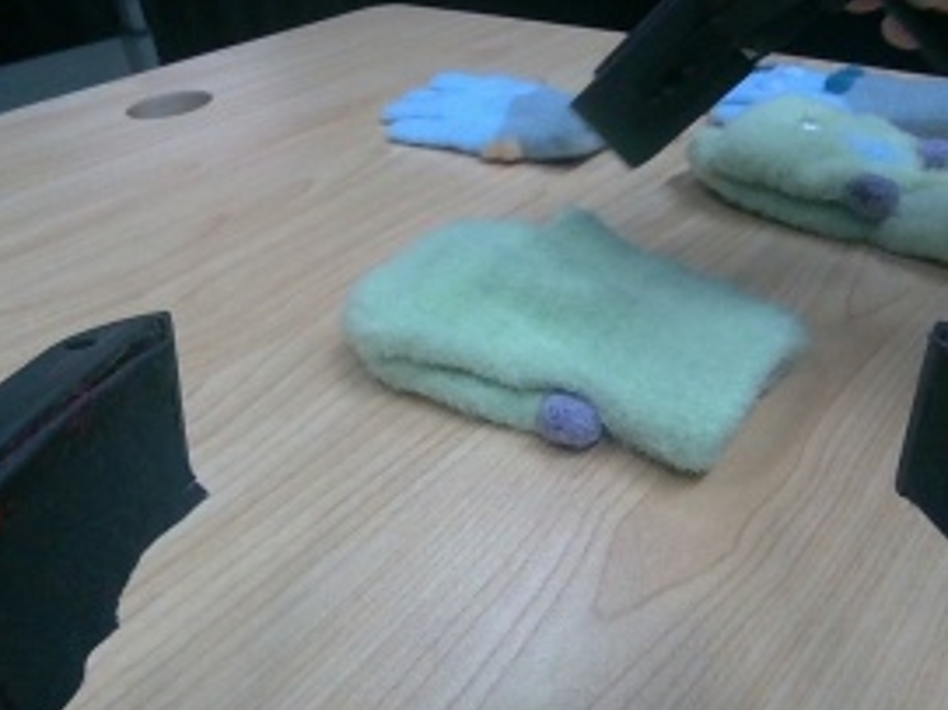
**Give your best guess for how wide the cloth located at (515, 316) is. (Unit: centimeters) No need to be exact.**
10 cm

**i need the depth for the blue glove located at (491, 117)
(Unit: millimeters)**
357 mm

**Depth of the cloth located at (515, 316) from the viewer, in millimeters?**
201 mm

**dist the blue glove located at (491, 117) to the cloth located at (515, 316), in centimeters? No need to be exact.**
18 cm

